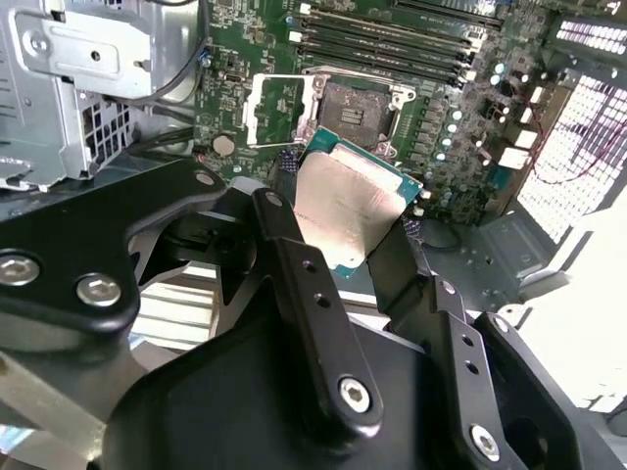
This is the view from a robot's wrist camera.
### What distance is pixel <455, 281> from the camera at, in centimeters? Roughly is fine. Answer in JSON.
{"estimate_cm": 33}

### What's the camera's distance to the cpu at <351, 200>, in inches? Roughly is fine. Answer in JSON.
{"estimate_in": 6}

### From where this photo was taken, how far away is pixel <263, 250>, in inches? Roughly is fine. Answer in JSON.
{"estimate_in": 4}

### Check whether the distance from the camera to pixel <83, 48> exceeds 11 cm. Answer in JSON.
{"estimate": true}

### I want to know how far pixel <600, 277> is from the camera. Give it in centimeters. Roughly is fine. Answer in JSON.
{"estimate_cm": 28}

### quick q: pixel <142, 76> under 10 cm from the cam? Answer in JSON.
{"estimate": false}

